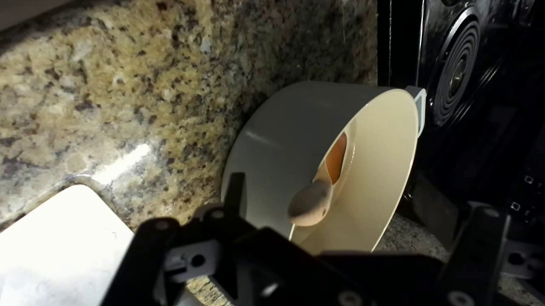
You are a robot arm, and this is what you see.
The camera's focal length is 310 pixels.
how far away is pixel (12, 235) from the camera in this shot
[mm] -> 202 millimetres
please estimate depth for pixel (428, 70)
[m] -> 0.474 metres
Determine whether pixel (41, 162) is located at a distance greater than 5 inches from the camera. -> Yes
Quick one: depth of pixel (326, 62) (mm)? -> 377 millimetres
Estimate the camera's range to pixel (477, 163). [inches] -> 25.8 inches
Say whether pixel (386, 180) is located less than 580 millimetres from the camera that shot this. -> Yes
